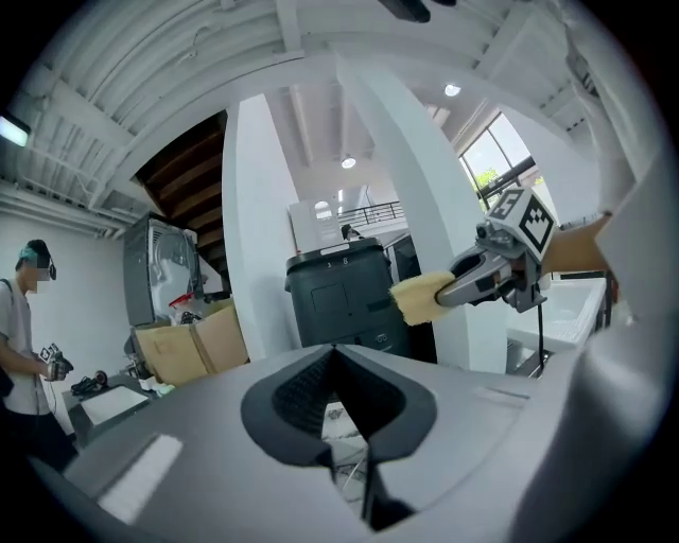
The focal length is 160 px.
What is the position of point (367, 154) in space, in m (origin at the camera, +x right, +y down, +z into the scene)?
(1.135, -4.325, 5.186)

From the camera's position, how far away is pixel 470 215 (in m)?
0.448

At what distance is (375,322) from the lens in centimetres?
74.3

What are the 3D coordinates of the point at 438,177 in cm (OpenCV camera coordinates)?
(35.4, -32.1, 45.9)

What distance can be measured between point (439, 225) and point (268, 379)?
588 mm

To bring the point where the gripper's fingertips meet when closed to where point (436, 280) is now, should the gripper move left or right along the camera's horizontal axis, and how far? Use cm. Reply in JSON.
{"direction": "right", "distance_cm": 12.6}

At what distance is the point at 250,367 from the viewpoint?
70 mm

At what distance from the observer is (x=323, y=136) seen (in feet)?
14.313

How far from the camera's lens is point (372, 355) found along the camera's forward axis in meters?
0.087

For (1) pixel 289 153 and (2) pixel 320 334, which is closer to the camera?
(2) pixel 320 334

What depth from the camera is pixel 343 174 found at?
530.3 cm

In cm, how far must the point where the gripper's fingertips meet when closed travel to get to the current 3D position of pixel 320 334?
68.8

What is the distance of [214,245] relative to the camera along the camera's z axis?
208.2cm

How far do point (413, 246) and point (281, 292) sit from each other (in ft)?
3.008

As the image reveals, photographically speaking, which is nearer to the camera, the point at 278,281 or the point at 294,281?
the point at 294,281

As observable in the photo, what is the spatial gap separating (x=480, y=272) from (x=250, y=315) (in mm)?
792

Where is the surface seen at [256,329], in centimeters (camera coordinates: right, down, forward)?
(-37.1, 27.5, 66.1)

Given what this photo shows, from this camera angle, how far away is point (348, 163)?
5146 millimetres

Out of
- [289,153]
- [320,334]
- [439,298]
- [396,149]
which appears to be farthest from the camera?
[289,153]

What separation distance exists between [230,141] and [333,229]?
4.878 feet

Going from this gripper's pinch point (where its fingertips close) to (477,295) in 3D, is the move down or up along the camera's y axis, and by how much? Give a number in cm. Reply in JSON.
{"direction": "up", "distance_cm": 2.1}

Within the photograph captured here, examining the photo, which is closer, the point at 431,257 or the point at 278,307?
the point at 431,257

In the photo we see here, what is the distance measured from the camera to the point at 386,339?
2.420 feet

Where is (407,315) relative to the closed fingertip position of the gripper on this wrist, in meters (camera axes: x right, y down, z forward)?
(0.089, 0.010, 0.095)

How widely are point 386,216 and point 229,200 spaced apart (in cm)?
625.3

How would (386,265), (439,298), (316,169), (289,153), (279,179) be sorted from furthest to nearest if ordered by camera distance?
(316,169) → (289,153) → (279,179) → (386,265) → (439,298)

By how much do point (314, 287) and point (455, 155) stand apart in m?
0.844
